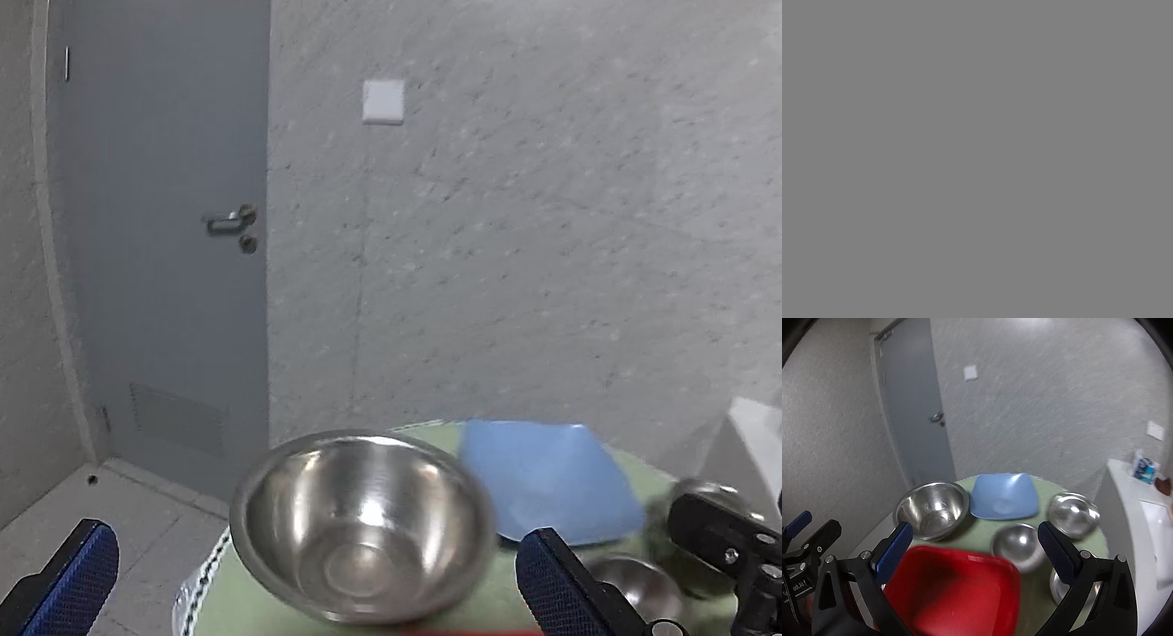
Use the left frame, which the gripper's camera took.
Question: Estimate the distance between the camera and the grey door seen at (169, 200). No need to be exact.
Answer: 1.04 metres

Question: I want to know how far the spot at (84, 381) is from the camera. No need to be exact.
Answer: 1.38 metres

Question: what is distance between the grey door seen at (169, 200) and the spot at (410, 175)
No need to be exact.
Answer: 0.60 metres

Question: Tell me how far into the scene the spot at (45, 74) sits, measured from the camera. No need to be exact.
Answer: 1.03 metres

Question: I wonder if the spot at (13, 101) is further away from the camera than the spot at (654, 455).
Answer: yes

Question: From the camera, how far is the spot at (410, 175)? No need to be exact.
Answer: 0.82 metres

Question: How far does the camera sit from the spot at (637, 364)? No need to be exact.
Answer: 0.80 metres

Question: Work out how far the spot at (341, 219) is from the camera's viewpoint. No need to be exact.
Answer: 0.88 metres

